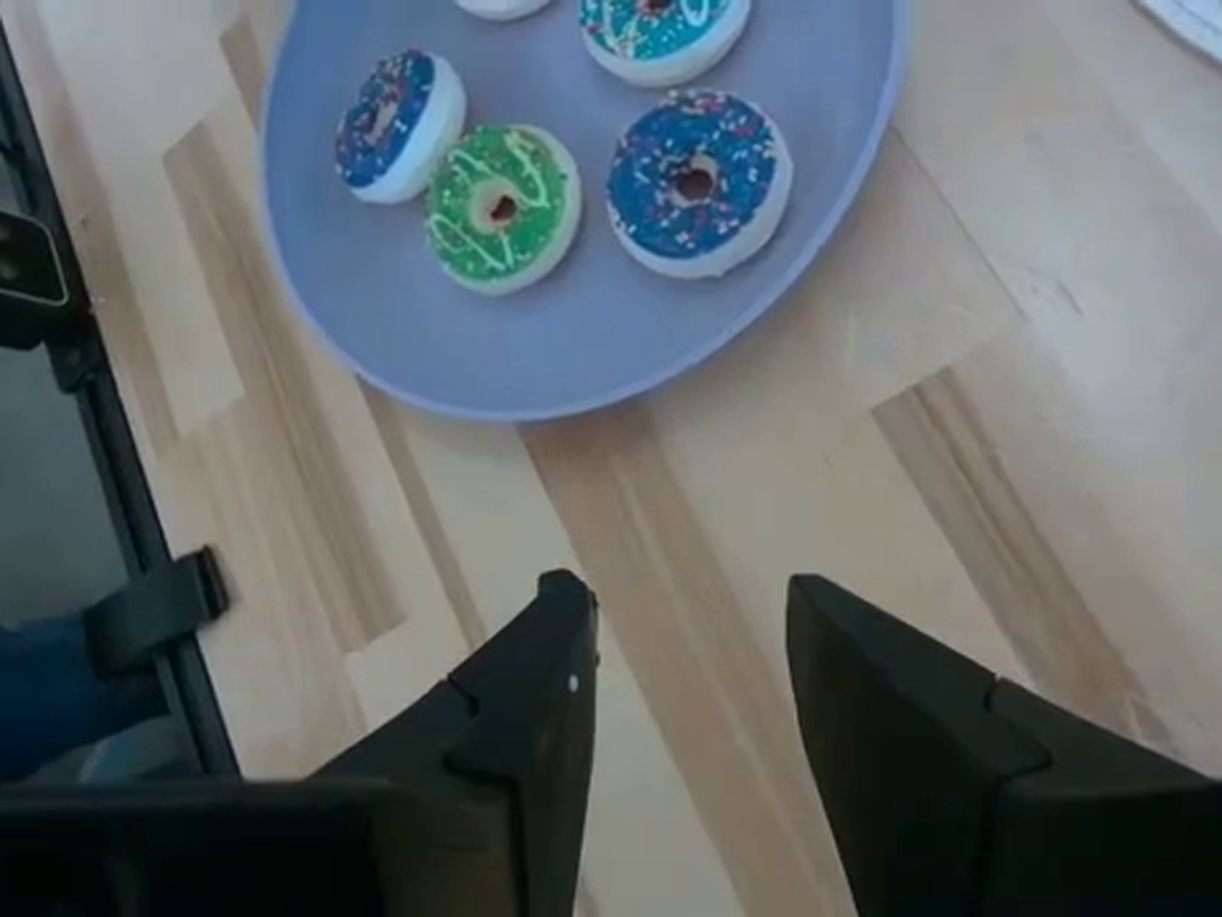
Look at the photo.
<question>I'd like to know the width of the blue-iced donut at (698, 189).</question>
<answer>4.8 cm</answer>
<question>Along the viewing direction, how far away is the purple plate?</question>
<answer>23.1 cm</answer>
